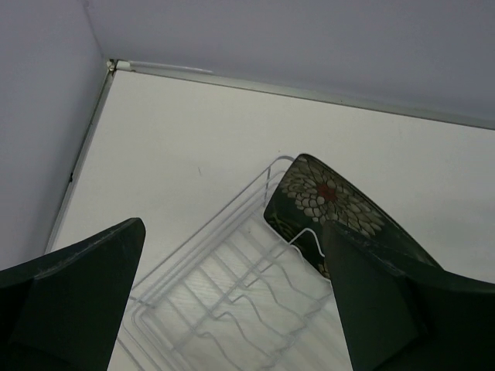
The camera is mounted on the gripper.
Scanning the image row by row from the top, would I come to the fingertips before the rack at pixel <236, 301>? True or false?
True.

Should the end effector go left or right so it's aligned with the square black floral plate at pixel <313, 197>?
Pretty sure it's right.

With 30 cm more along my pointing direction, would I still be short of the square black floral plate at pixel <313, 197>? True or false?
False

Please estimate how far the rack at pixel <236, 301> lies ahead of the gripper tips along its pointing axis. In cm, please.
That'd be 7.3 cm.

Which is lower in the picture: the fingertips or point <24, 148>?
The fingertips are lower in the picture.

